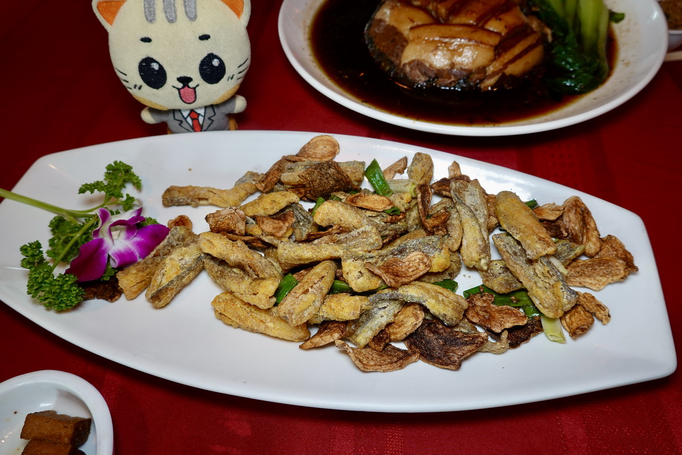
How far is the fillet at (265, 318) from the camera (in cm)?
26.7
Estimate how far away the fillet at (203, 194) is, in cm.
33.4
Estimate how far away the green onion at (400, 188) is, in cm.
31.2
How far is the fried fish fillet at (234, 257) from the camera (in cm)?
28.6
